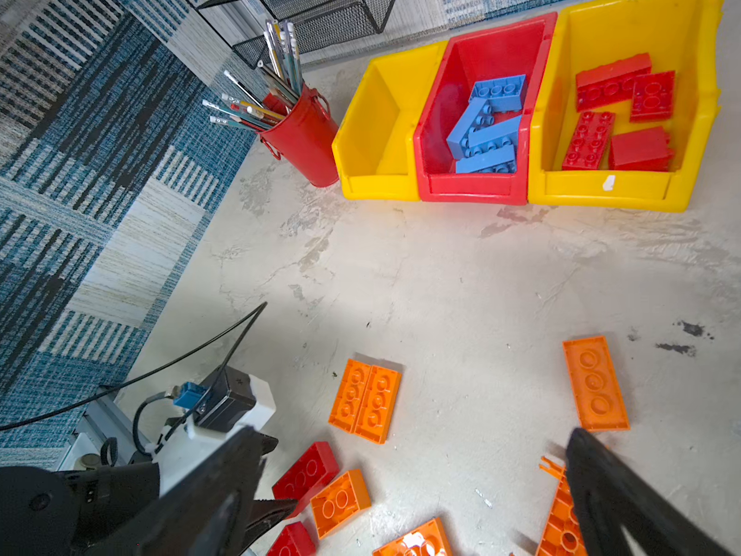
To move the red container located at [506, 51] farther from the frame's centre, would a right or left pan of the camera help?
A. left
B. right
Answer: A. left
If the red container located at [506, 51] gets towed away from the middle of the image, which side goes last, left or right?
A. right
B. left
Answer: B. left
